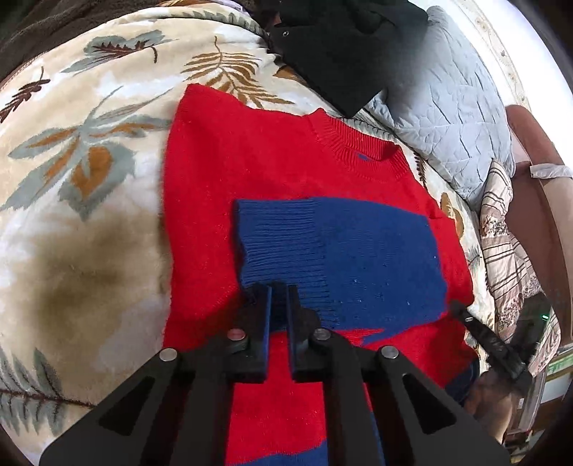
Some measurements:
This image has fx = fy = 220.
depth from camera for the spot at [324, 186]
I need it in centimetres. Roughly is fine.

18 centimetres.

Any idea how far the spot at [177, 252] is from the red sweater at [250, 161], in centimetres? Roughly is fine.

7 centimetres.

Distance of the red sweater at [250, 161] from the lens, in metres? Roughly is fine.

0.13 metres.

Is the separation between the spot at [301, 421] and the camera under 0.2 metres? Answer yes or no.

Yes.

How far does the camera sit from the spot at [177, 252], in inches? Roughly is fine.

4 inches.

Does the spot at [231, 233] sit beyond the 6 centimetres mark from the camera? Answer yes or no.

Yes.

